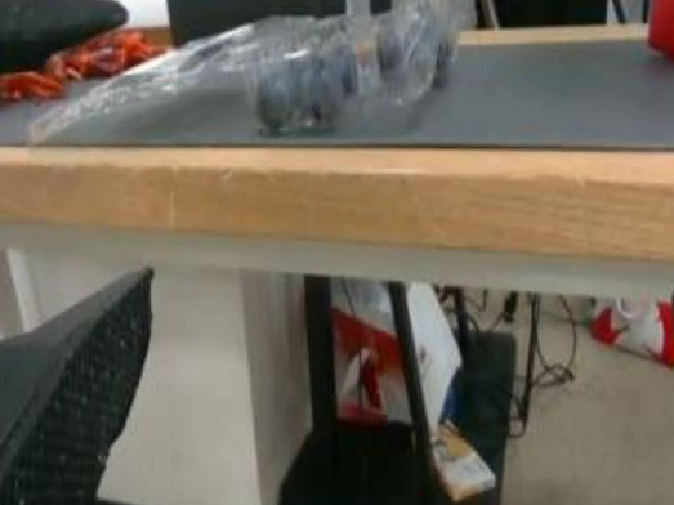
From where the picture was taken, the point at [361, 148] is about 0.26 metres away.
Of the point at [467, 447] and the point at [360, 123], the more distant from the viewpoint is the point at [467, 447].
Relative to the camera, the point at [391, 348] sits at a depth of 1.28 metres.
